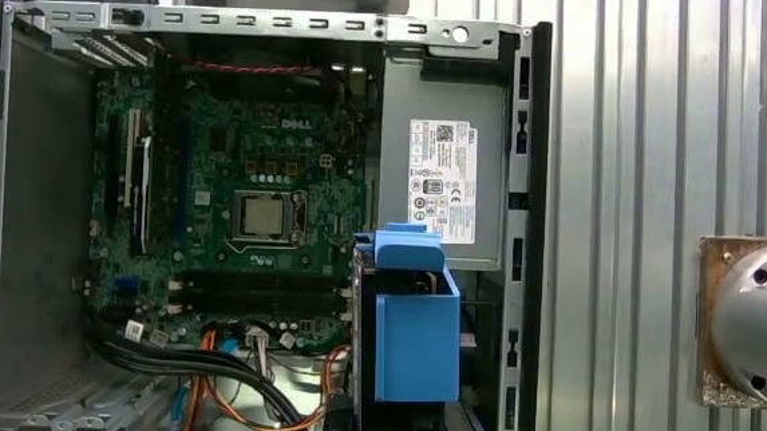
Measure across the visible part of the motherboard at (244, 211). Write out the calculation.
Real size: about 24.5 cm
Endpoints: (92, 203), (366, 218)
Size in pixels = sqrt((366 - 92)^2 + (218 - 203)^2) = 274 px
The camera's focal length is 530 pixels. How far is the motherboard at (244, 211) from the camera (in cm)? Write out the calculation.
Depth = focal length * real size / size in pixels = 530 * 24.5 / 274 = 47.4 cm
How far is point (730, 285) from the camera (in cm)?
47.2
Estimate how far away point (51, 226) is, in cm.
41.2
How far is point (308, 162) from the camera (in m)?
0.473
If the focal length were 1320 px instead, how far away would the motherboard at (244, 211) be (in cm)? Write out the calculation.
Depth = focal length * real size / size in pixels = 1320 * 24.5 / 274 = 118.0 cm
